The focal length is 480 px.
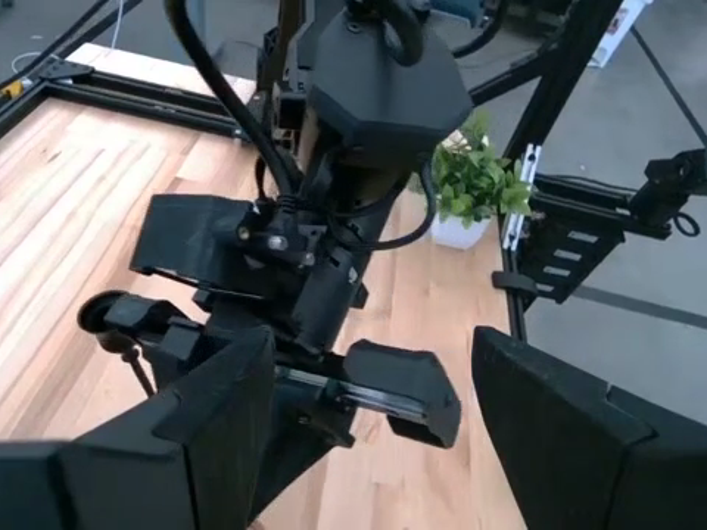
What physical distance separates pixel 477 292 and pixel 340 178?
0.46 meters

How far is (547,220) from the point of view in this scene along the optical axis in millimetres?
785

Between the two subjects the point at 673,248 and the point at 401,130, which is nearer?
the point at 401,130

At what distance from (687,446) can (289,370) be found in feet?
0.51

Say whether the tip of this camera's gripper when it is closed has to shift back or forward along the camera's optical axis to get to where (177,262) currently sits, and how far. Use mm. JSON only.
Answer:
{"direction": "forward", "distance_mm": 65}

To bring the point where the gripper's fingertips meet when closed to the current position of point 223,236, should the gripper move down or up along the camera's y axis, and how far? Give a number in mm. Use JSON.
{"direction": "up", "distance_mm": 31}

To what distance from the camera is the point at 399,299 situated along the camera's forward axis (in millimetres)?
592

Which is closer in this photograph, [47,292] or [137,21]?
[47,292]

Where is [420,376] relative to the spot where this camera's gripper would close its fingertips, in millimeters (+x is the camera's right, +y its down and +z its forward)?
(18, 19, 59)

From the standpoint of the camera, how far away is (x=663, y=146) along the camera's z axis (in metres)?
3.00

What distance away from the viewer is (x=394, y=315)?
1.883 ft

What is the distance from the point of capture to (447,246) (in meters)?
0.67

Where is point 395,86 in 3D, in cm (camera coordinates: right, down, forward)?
(1.6, -7.0, 18.9)

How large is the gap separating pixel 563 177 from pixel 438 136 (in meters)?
0.72

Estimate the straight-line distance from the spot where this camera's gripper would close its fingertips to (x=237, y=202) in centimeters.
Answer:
9.3

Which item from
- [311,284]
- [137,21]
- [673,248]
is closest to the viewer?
[311,284]

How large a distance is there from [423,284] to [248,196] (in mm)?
270

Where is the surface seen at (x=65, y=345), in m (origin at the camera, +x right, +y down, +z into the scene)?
(-0.290, 0.081, 0.464)

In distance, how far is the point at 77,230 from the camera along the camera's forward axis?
0.56m

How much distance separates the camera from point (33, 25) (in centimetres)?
256.8

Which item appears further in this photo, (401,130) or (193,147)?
(193,147)

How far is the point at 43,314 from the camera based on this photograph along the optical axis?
483mm

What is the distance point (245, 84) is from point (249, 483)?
0.86 meters

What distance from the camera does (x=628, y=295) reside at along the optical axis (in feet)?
6.66

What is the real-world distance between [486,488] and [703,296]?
7.126 ft

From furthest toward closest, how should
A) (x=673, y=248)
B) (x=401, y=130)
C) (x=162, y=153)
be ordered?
(x=673, y=248) > (x=162, y=153) > (x=401, y=130)

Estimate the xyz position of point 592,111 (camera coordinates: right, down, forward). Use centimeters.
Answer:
(153.8, -99.2, 313.0)
